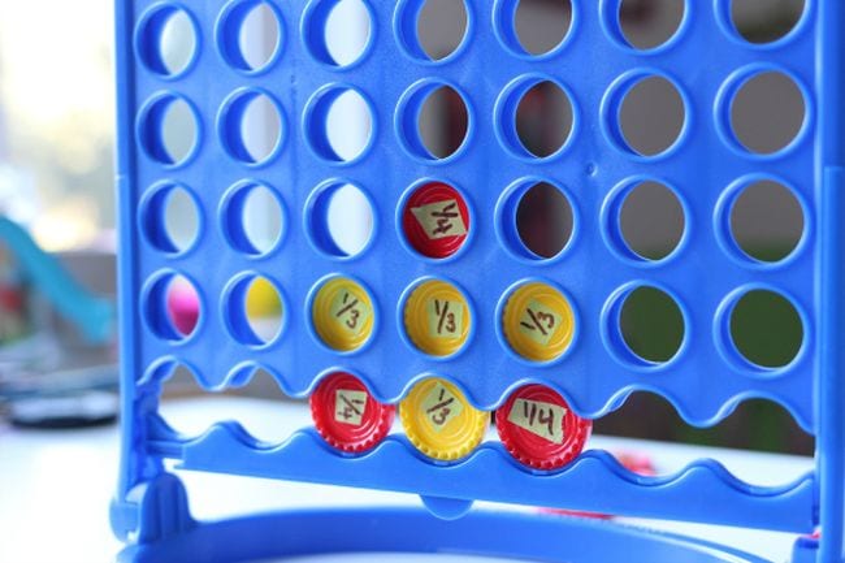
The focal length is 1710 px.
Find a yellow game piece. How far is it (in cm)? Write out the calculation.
Pixel: (442, 420)
Opposite edges: (408, 395), (476, 446)
Apparent size = √((476 - 408)² + (446 - 395)²) = 85 px
Actual size ≈ 3.0 cm
Depth = focal length · actual size / apparent size = 1710 · 3.0 / 85 = 60.4 cm
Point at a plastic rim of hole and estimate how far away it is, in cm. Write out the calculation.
Pixel: (728, 107)
Opposite edges: (716, 98), (813, 128)
Apparent size = √((813 - 716)² + (128 - 98)²) = 102 px
Actual size ≈ 3.2 cm
Depth = focal length · actual size / apparent size = 1710 · 3.2 / 102 = 53.6 cm
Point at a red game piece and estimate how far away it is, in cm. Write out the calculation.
Pixel: (541, 428)
Opposite edges: (502, 406), (580, 450)
Apparent size = √((580 - 502)² + (450 - 406)²) = 90 px
Actual size ≈ 3.1 cm
Depth = focal length · actual size / apparent size = 1710 · 3.1 / 90 = 58.9 cm
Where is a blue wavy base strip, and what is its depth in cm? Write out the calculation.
Pixel: (512, 480)
Opposite edges: (154, 444), (814, 506)
Apparent size = √((814 - 154)² + (506 - 444)²) = 663 px
Actual size ≈ 22.6 cm
Depth = focal length · actual size / apparent size = 1710 · 22.6 / 663 = 58.3 cm
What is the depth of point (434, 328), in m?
0.600
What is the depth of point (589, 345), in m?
0.570
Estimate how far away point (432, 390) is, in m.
0.606
